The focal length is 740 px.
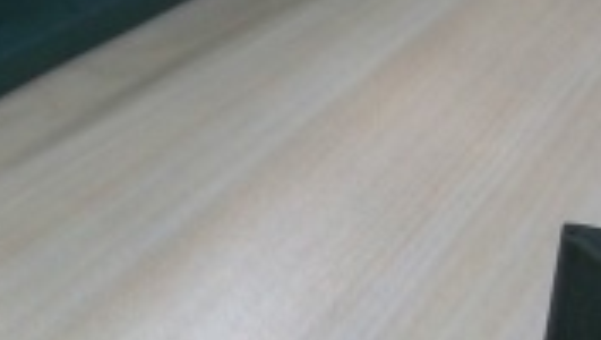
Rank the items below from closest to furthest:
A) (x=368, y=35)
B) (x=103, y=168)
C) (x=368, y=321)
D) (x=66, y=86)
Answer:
(x=368, y=321), (x=103, y=168), (x=66, y=86), (x=368, y=35)

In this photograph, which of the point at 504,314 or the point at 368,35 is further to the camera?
the point at 368,35

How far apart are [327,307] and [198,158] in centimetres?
5.6

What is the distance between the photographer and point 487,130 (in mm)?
225

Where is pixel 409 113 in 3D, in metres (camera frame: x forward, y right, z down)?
(0.225, 0.031, -0.016)

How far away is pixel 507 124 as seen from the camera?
22.8cm

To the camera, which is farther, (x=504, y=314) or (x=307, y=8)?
(x=307, y=8)

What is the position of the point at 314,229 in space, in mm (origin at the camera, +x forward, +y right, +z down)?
(185, 3, 15)

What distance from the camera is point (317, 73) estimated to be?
23.4 cm

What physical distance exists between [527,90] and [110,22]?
0.433ft

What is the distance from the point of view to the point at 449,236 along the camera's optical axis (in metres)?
0.191

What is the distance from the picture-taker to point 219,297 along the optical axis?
0.165m

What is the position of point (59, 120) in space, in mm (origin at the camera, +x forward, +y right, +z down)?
(199, -67, -14)

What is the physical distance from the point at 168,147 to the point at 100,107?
2.5 cm

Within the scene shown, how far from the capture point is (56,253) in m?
0.166

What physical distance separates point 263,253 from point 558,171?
9.2 centimetres

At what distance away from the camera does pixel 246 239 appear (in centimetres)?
17.9

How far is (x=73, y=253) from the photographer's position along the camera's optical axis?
16.7cm

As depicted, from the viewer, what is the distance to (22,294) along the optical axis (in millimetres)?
156

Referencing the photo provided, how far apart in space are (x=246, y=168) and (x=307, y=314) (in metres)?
0.048

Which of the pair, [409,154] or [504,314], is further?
[409,154]

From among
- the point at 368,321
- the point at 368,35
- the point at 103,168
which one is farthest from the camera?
the point at 368,35

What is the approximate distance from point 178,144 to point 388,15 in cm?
10.2
